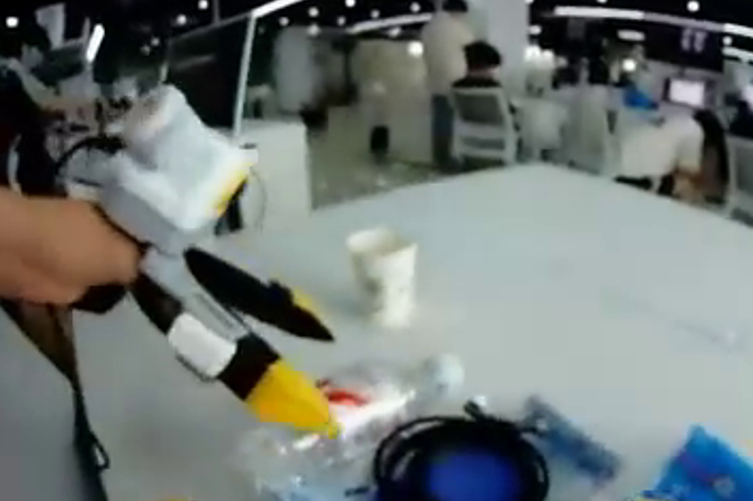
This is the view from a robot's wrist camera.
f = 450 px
> When the cup is pulled away from the small blue packet at (730, 489), which side of the cup goes first, left or right?
left
> If the small blue packet at (730, 489) and the cup were towed in a line straight toward the camera, would the cup be in front?
no
> Taking x as the pixel column, increasing rightward, which object would argmin over x return: the cup or the small blue packet at (730, 489)?
the cup
